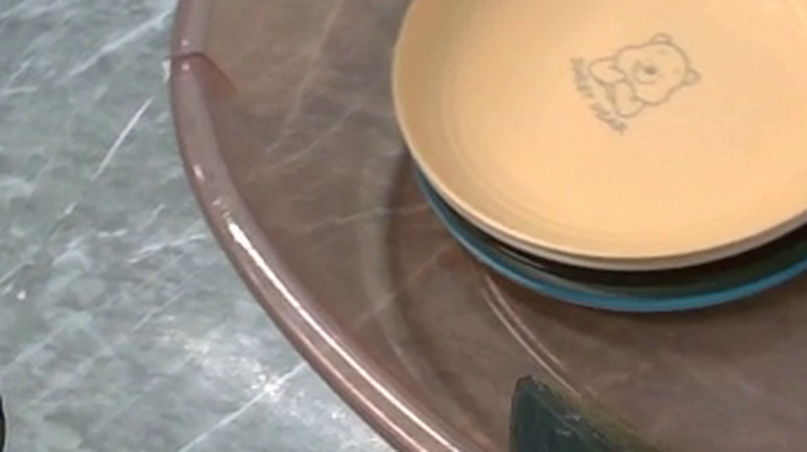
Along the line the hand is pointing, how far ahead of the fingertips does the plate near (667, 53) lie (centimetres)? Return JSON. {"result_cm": 23.4}
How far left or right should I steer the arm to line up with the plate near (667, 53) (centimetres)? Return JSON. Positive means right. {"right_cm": 16.4}
